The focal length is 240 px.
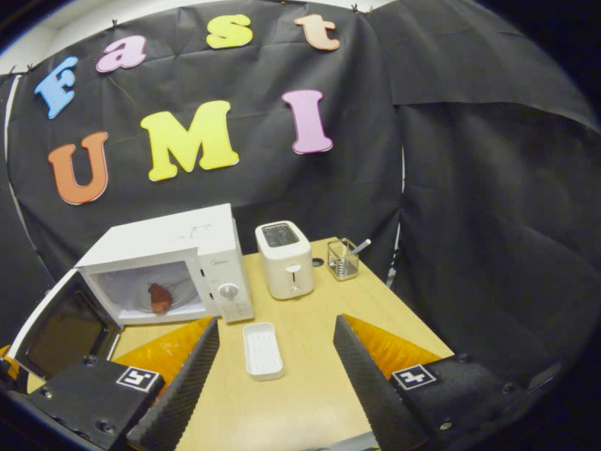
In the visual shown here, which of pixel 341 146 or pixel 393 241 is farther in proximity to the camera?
pixel 393 241

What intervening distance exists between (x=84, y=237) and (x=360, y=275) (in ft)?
3.660

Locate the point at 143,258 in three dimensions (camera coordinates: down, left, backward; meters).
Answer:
(0.077, 0.326, -0.400)

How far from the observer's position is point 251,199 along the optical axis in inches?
35.72

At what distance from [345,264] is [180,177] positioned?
703 millimetres

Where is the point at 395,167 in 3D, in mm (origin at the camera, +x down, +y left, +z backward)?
(-313, -463, -1015)

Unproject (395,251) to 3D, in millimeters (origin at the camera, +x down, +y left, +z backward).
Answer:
(163, -547, -1238)

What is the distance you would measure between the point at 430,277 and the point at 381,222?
0.411 m

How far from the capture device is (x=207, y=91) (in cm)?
71.8

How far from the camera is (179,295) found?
22.08 inches

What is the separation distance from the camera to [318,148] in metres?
0.896

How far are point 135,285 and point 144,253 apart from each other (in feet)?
0.885

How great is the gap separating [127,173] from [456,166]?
4.181 feet

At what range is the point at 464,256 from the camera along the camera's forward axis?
2.570 feet

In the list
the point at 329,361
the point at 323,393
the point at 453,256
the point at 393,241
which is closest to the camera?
the point at 323,393

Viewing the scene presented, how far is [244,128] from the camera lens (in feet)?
2.674

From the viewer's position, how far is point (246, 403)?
310 millimetres

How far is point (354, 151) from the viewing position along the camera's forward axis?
95.1 cm

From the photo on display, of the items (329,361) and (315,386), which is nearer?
(315,386)

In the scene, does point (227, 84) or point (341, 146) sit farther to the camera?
point (341, 146)

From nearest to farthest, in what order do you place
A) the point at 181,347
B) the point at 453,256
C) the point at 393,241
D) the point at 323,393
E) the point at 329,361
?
the point at 181,347 → the point at 323,393 → the point at 329,361 → the point at 453,256 → the point at 393,241

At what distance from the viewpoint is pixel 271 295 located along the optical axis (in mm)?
641

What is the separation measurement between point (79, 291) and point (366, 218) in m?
1.122
